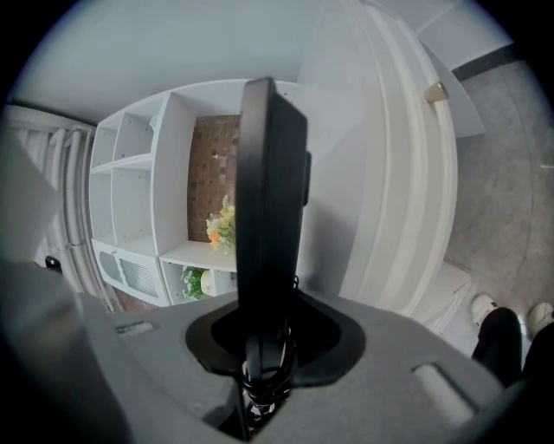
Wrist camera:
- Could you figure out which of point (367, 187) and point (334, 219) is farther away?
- The farther one is point (334, 219).
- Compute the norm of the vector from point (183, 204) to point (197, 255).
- roughly 11.7 in
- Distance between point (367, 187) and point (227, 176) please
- 29.3 in or so.
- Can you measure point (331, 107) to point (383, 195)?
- 5.2 in or so.
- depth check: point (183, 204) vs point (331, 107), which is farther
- Point (183, 204) is the more distant one.
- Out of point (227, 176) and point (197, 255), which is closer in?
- Closer: point (197, 255)
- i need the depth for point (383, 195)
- Roughly 2.9 in from the viewpoint.
